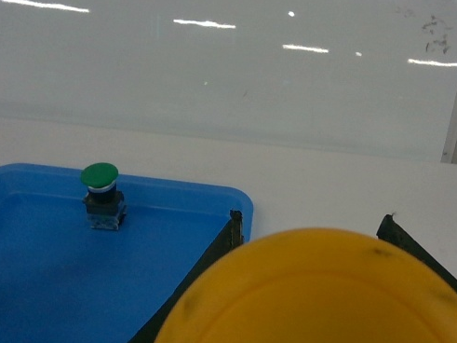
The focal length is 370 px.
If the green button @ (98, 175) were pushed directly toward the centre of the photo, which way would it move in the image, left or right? right
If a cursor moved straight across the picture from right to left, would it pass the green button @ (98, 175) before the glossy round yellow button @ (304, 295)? no
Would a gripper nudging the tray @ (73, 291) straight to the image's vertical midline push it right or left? right
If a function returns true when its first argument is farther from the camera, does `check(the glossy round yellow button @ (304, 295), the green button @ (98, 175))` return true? no
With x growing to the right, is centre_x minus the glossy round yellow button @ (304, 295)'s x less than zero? yes
